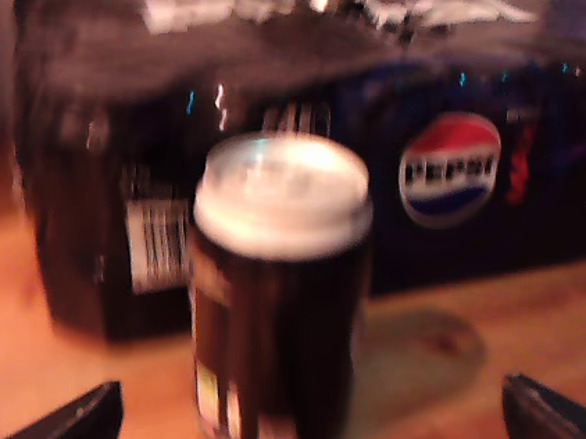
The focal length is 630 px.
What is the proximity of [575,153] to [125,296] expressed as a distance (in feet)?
0.810

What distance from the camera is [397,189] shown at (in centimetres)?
30.9

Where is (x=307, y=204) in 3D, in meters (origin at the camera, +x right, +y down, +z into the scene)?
(0.004, -0.004, 0.192)

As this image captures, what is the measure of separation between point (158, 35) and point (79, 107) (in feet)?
0.288

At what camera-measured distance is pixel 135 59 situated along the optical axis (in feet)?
0.926

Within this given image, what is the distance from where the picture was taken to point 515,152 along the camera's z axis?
1.079ft

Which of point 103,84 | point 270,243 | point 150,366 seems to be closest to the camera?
point 270,243

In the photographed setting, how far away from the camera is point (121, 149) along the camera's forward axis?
0.249 meters

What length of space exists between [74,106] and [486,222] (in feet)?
0.711

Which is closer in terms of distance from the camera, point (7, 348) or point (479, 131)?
point (7, 348)

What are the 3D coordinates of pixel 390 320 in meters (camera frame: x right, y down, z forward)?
(0.051, 0.053, 0.326)

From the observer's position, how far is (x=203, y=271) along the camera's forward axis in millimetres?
202

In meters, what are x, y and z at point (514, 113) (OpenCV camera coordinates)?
(0.111, -0.053, 0.320)

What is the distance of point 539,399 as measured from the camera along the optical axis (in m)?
0.113

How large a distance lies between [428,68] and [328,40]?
54 millimetres

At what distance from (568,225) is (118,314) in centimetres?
25.7

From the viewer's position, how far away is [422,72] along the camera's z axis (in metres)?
0.301

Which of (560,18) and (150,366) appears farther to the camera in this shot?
(560,18)

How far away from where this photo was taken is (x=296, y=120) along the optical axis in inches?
10.76

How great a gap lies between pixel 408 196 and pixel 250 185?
0.134m

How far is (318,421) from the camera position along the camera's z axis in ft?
0.733

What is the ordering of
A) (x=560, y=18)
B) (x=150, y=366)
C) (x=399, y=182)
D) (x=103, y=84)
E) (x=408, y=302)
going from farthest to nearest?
1. (x=560, y=18)
2. (x=408, y=302)
3. (x=399, y=182)
4. (x=150, y=366)
5. (x=103, y=84)

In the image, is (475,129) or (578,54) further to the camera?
(578,54)
